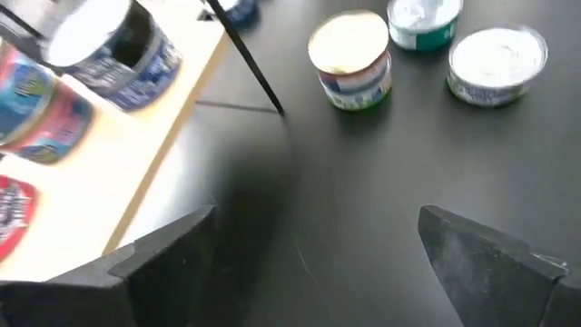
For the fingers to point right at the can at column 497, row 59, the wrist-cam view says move up.
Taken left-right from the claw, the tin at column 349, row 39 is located 5.1 cm to the right.
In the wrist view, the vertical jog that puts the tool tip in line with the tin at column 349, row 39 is 7.6 cm up.
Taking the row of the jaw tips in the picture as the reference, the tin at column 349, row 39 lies above it.
